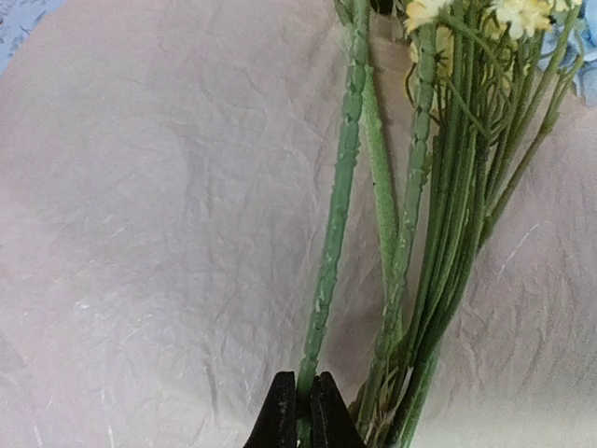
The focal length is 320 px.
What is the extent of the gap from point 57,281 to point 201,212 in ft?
0.282

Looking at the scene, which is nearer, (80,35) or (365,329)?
(365,329)

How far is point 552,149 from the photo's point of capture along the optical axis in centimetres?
11.3

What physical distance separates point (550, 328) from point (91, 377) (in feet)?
0.703

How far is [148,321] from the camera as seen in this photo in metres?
0.119

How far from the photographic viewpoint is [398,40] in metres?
0.124

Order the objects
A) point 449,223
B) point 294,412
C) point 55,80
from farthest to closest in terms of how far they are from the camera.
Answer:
point 55,80 → point 449,223 → point 294,412

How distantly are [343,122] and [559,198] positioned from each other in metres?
0.105

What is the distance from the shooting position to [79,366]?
0.385 ft

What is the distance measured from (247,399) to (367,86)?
13.8 centimetres

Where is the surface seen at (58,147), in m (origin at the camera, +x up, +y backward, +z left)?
(0.039, -0.130, 0.126)

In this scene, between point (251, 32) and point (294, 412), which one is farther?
point (251, 32)

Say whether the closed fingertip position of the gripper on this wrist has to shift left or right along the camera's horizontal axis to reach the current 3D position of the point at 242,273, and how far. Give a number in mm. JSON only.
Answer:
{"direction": "left", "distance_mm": 23}

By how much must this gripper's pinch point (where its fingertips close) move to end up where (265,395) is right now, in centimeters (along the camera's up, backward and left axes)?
(-1.6, -2.0, 1.5)

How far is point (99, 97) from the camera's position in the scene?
130 mm

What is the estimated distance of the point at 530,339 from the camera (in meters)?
0.107

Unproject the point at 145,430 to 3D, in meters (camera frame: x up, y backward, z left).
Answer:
(-0.096, -0.113, 0.071)

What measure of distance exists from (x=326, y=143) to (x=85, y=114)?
122 millimetres

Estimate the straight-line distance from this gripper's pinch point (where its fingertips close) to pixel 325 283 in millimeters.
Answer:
39

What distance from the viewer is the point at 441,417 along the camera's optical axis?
0.356ft

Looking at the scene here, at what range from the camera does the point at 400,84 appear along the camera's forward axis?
0.400 ft

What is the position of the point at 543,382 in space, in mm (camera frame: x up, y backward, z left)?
(-76, -106, -115)

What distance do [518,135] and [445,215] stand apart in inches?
2.06

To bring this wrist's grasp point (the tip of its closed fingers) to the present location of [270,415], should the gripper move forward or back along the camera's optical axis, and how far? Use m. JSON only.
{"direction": "back", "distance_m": 0.026}

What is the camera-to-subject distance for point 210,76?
0.128 m

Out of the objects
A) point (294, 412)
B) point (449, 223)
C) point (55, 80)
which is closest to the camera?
point (294, 412)

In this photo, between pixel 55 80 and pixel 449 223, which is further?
pixel 55 80
